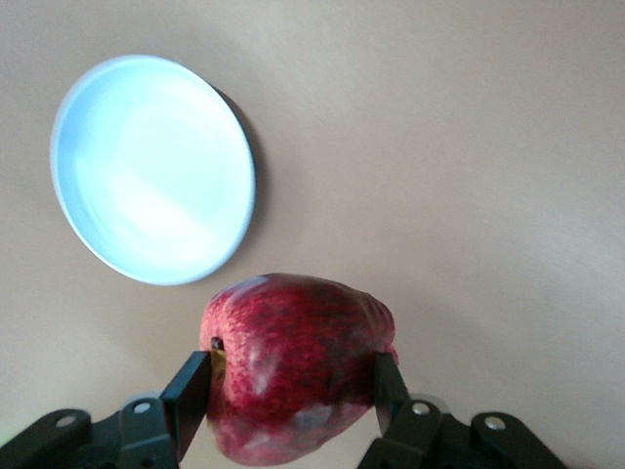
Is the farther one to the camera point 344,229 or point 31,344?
point 31,344

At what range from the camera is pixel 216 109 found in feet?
1.055

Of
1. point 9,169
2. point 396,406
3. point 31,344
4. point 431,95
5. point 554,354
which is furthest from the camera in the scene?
point 31,344

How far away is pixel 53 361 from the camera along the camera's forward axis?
0.439m

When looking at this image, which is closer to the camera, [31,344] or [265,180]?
[265,180]

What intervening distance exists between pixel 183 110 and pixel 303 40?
0.395 feet

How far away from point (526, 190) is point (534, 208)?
0.017 meters

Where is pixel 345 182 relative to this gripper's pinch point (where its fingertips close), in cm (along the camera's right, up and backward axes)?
(3.6, 11.1, -16.2)

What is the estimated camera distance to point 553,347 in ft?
1.058

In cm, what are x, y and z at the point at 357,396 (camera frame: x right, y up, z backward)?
(1.5, -5.7, -13.6)

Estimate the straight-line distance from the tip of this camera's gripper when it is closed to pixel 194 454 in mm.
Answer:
346

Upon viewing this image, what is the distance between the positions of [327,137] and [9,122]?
328 millimetres

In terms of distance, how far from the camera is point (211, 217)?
348 mm

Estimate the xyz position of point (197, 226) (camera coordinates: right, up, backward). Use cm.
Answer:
(-11.0, 1.2, -35.4)

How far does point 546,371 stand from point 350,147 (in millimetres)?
260

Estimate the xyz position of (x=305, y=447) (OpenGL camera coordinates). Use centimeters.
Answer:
(-0.4, -7.1, -12.8)

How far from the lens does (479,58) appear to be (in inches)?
11.25

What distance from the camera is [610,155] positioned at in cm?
28.3

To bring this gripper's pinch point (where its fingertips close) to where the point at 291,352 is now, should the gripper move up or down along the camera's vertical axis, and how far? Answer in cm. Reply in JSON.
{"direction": "up", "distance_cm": 2.5}

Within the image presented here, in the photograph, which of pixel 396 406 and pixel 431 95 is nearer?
pixel 396 406

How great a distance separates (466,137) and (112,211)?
1.086 ft

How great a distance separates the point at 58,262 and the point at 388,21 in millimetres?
404

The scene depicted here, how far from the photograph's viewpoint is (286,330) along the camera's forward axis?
126mm

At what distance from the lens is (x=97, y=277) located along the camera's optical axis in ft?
1.313

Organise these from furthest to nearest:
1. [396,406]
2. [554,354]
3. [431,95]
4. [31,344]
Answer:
[31,344] → [554,354] → [431,95] → [396,406]

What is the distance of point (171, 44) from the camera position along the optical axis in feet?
1.084

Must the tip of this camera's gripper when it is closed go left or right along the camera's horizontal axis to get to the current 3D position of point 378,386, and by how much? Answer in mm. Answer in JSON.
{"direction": "right", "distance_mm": 34}
